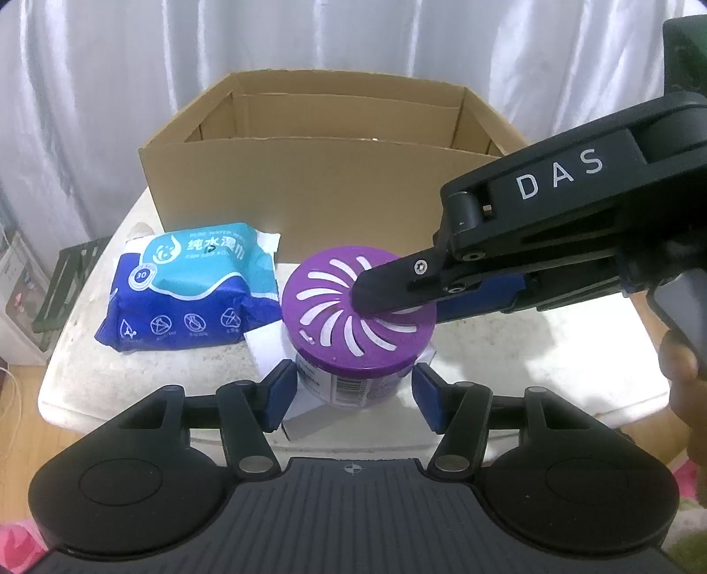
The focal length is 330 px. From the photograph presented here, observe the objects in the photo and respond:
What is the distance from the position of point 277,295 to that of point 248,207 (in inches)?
2.92

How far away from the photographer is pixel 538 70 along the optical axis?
39.3cm

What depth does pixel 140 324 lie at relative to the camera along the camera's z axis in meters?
0.19

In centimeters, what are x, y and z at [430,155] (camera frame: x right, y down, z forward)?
(4.9, -9.8, 20.5)

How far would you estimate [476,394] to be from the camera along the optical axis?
0.307ft

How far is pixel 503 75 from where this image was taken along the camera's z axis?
0.41 meters

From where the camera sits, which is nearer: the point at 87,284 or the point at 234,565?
the point at 234,565

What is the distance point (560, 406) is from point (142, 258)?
0.24 metres

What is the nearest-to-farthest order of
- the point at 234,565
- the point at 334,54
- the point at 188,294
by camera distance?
the point at 234,565 → the point at 188,294 → the point at 334,54

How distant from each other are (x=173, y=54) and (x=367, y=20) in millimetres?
324

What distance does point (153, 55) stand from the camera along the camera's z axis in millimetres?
354

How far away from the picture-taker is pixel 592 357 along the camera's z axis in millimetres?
235

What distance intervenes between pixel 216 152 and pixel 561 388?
0.31 metres

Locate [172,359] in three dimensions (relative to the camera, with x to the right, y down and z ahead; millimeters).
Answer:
(-140, 45, 214)

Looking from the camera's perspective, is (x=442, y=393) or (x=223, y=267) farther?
(x=223, y=267)

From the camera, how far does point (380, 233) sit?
10.14 inches

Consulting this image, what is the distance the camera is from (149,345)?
20.3 centimetres

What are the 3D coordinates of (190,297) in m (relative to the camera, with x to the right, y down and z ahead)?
(-0.107, -0.001, 0.189)

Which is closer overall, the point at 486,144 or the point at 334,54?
the point at 486,144

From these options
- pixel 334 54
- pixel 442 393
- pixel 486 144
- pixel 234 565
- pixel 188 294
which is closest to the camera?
pixel 234 565

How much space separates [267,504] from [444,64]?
570mm

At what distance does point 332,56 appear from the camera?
41.0 centimetres

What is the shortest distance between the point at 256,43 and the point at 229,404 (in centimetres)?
54.2
